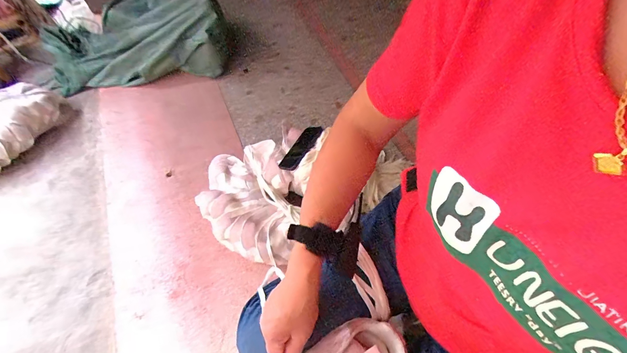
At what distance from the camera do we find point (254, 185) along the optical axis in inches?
36.44

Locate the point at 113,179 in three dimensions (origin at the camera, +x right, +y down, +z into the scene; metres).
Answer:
(-0.780, 0.010, 1.123)

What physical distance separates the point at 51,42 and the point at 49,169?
67.8cm

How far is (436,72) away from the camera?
241 mm

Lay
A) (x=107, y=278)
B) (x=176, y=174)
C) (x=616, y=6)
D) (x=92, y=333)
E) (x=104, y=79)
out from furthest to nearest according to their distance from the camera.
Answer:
(x=104, y=79) → (x=176, y=174) → (x=107, y=278) → (x=92, y=333) → (x=616, y=6)

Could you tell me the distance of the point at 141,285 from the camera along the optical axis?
0.865 meters

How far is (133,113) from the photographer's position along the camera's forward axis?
133.2cm

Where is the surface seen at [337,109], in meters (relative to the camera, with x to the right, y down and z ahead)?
(0.104, -0.290, 1.250)

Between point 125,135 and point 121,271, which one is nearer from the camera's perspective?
point 121,271

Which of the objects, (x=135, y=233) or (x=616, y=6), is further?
(x=135, y=233)

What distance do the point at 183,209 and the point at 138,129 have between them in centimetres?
54.1

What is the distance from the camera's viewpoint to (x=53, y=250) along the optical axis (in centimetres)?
99.1

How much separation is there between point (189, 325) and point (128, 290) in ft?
0.722

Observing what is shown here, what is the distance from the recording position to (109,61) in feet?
4.715

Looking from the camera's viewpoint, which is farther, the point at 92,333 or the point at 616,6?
the point at 92,333

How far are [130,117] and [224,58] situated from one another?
0.513 metres

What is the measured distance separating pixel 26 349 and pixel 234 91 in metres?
1.107

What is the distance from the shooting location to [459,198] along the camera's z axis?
225mm

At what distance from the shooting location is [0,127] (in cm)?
106.8

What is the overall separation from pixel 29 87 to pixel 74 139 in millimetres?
261

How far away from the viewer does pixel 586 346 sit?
17.2 cm

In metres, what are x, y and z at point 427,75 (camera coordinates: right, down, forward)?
(0.100, -0.088, 0.252)

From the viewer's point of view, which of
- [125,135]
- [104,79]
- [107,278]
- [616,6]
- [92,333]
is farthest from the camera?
[104,79]
